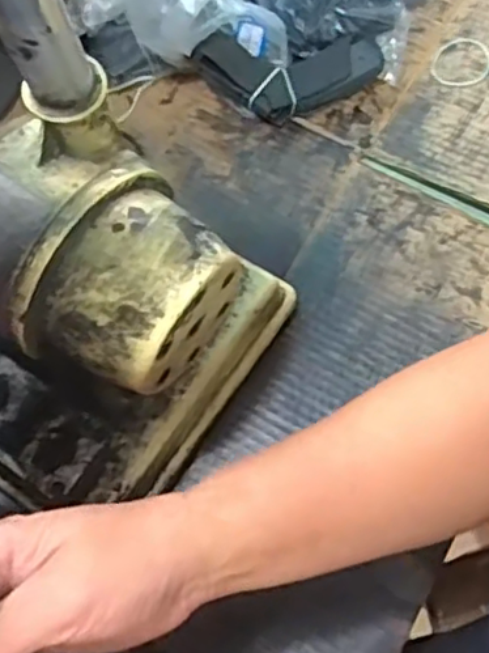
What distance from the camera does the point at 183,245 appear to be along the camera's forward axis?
416 millimetres

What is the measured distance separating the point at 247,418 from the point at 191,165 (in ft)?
0.702

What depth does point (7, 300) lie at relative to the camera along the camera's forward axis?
0.414 meters

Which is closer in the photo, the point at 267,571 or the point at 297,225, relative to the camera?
the point at 267,571

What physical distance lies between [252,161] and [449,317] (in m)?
0.205

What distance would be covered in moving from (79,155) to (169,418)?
18.6cm

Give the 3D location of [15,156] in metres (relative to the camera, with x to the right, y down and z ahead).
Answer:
(-0.119, -0.090, 0.416)

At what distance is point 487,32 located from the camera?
66.7cm

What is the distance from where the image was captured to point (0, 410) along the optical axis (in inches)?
20.32

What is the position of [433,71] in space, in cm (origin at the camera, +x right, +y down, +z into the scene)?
(16.7, -22.6, 66.2)

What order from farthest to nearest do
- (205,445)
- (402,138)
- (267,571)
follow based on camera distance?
(402,138)
(205,445)
(267,571)

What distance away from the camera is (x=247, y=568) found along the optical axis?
376 mm

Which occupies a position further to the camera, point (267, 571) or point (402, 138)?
point (402, 138)

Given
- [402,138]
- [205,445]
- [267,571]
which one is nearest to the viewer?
[267,571]

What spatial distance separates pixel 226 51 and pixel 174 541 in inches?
16.47

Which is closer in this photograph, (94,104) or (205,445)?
(94,104)

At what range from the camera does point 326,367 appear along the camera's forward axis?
1.902ft

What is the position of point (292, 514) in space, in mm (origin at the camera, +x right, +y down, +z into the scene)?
(23, 85, 373)

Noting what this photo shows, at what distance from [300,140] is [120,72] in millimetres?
161

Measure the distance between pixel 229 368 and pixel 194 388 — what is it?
34 mm

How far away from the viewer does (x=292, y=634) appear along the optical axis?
526 mm

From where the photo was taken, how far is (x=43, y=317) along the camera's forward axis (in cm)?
42.2

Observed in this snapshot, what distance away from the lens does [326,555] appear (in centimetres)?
38.6
